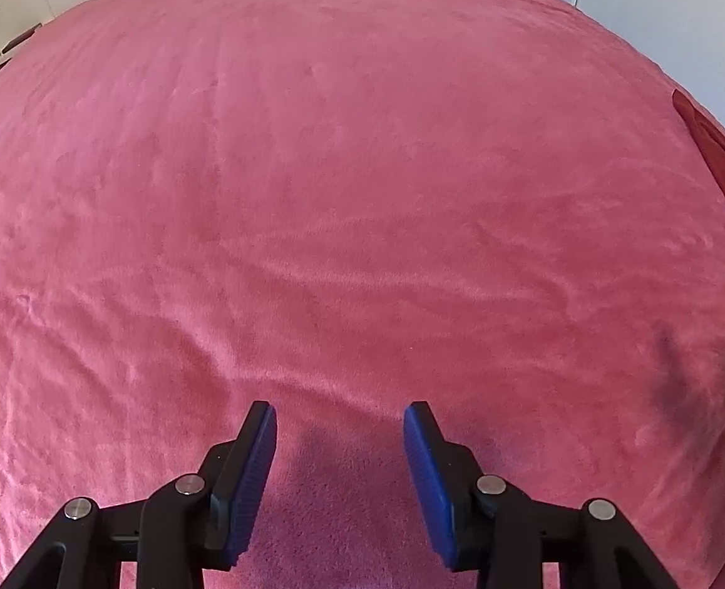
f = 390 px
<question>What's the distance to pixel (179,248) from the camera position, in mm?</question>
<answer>169 mm</answer>
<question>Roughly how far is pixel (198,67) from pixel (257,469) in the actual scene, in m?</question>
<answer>0.348 m</answer>
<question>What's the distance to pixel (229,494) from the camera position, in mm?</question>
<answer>68 mm</answer>
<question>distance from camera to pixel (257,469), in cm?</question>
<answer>8.6 cm</answer>
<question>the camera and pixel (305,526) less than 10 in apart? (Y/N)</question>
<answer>Y</answer>
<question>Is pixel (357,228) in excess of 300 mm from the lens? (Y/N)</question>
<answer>N</answer>
